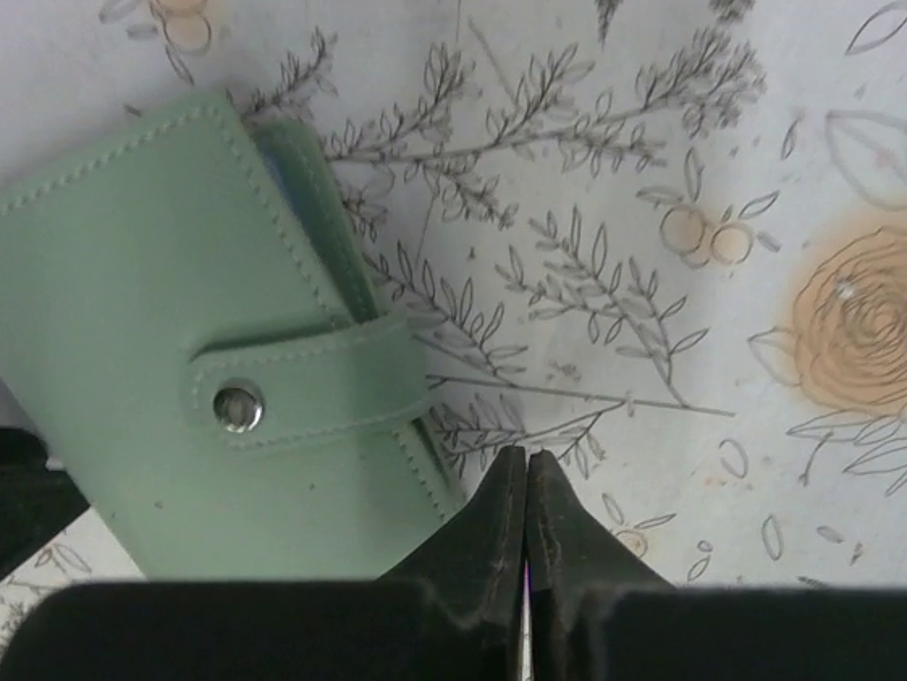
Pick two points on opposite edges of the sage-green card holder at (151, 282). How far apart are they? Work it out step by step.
Real size ≈ 7.6 cm
Edges: (54, 451), (370, 288)
Apparent size = sqrt((370 - 54)^2 + (451 - 288)^2) = 356 px
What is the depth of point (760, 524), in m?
0.168
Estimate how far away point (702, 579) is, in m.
0.174
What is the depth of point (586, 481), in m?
0.165
